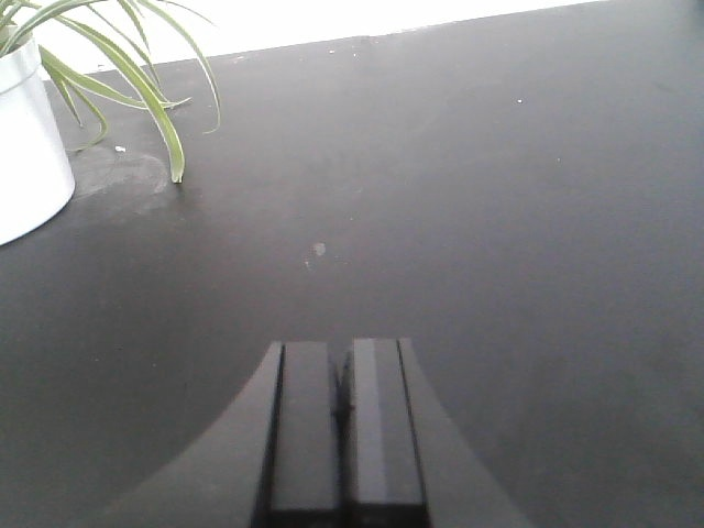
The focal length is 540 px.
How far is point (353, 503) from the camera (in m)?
0.077
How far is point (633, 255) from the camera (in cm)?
32.4
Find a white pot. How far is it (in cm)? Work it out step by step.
Pixel: (37, 184)
Opposite edges: (37, 48), (37, 227)
Size in pixels = 227 - 48 = 179 px
True size ~ 13.8 cm
Depth = focal length * true size / size in pixels = 540 * 13.8 / 179 = 41.6 cm
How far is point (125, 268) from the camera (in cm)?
38.3
